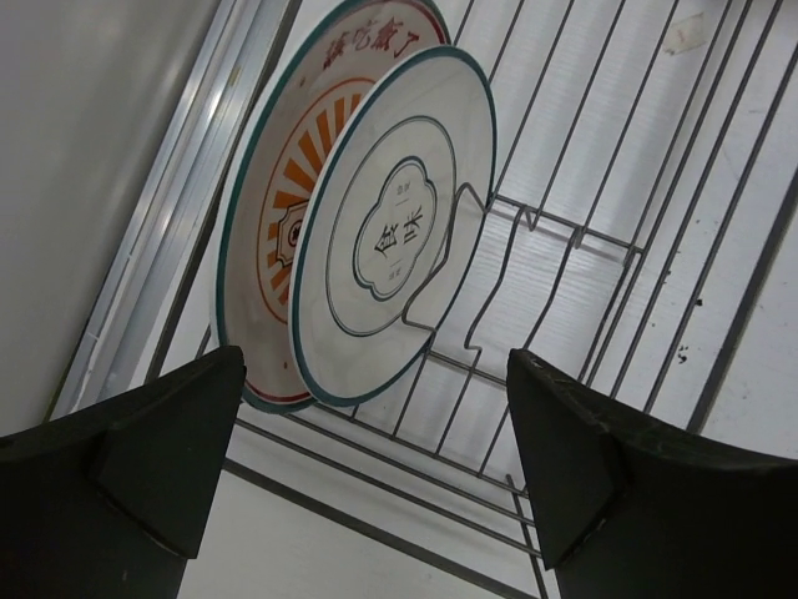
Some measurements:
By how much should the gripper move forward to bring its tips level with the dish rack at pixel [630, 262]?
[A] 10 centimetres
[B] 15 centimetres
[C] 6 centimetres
B
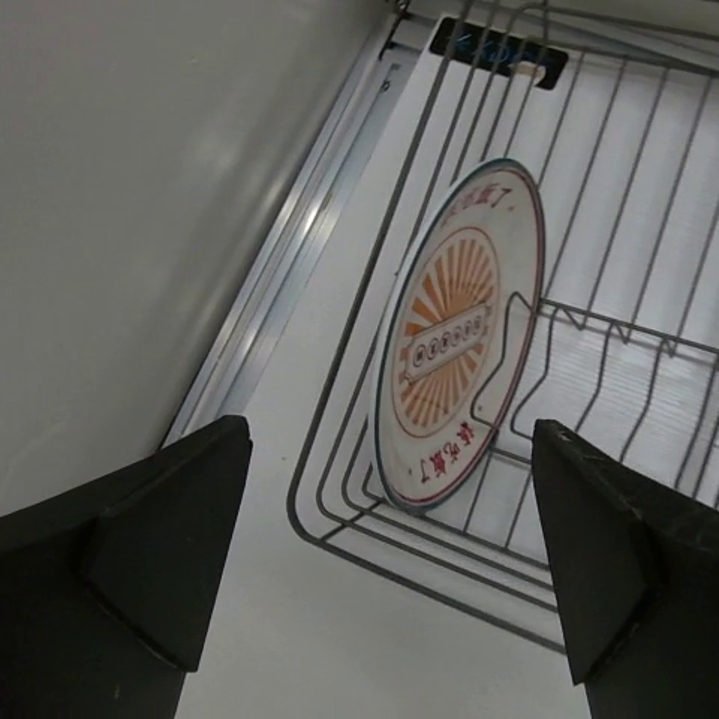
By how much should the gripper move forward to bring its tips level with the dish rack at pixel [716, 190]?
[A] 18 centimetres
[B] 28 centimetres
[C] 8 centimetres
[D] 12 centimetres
B
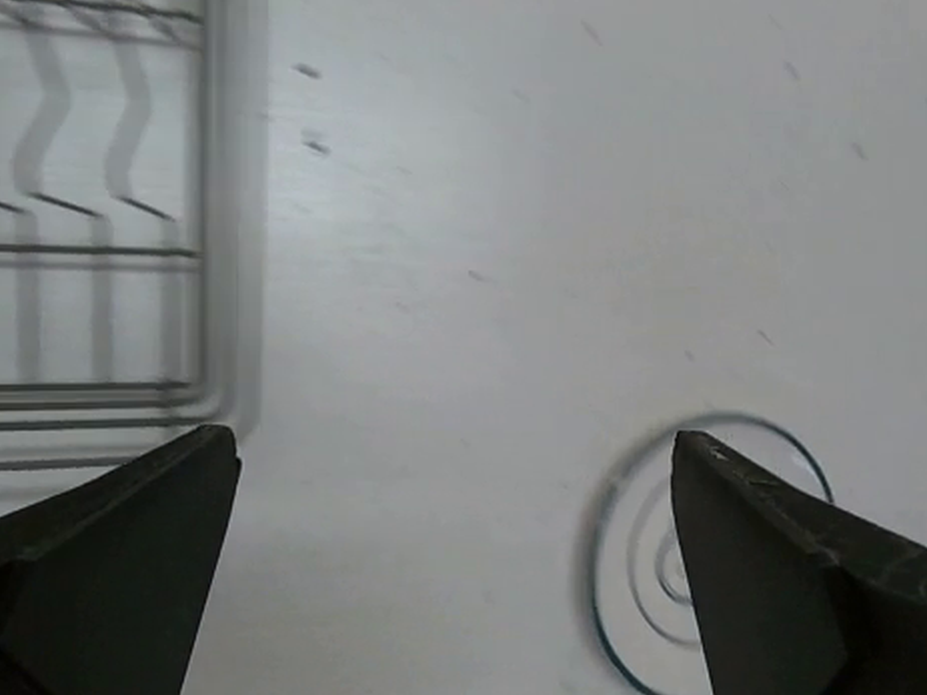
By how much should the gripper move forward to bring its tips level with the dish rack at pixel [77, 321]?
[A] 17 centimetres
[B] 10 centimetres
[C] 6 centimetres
A
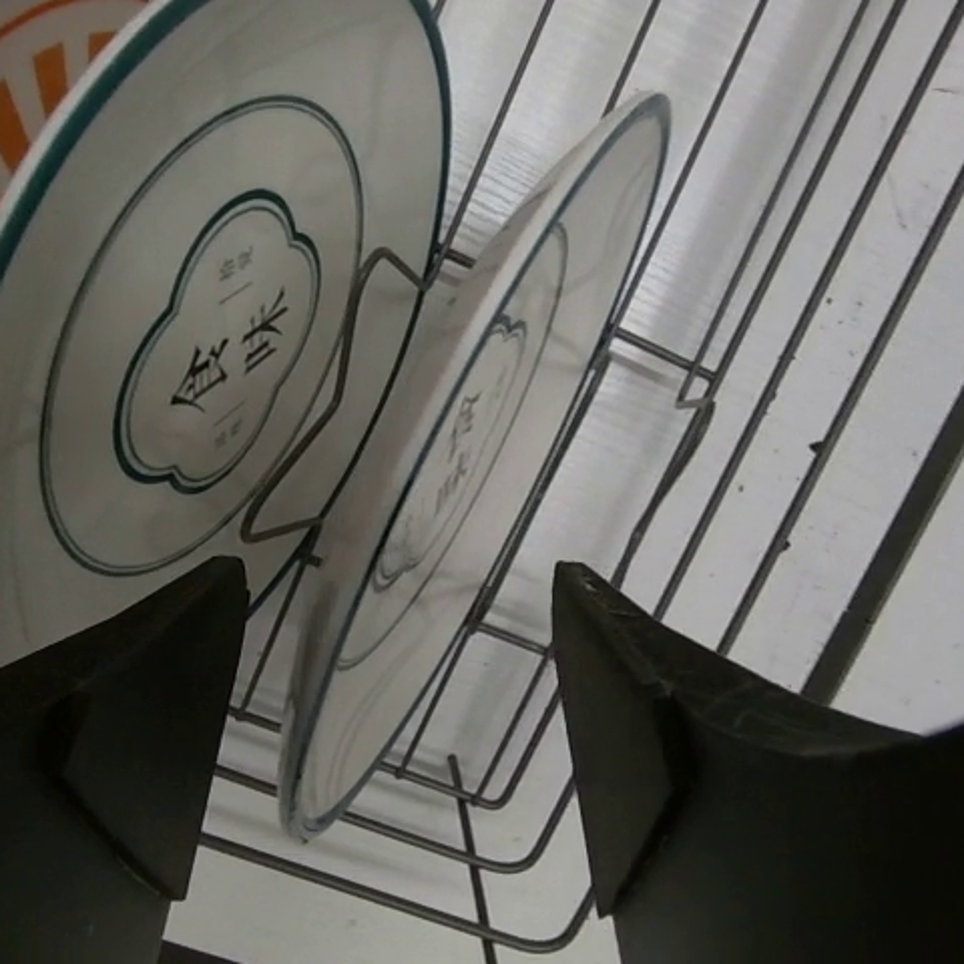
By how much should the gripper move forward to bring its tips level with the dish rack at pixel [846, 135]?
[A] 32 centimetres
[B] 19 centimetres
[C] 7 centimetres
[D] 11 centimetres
B
